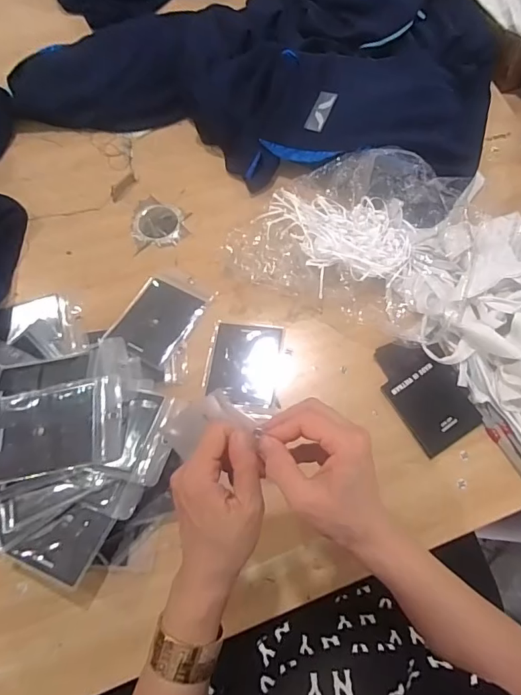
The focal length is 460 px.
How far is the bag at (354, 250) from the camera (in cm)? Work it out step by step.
Endpoints: (230, 240), (416, 321)
True span ~ 26.2 cm
Apparent span = sqrt((416 - 230)**2 + (321 - 240)**2) = 203 px
Distance = focal length * true span / apparent span = 460 * 26.2 / 203 = 59.4 cm
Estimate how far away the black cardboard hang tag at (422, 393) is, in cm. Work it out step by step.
Endpoints: (390, 343), (458, 441)
True span ~ 14.7 cm
Apparent span = sqrt((458 - 390)**2 + (441 - 343)**2) = 119 px
Distance = focal length * true span / apparent span = 460 * 14.7 / 119 = 56.8 cm
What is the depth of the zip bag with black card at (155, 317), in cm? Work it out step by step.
Endpoints: (186, 284), (131, 353)
True span ~ 11.3 cm
Apparent span = sqrt((186 - 131)**2 + (353 - 284)**2) = 88 px
Distance = focal length * true span / apparent span = 460 * 11.3 / 88 = 59.1 cm
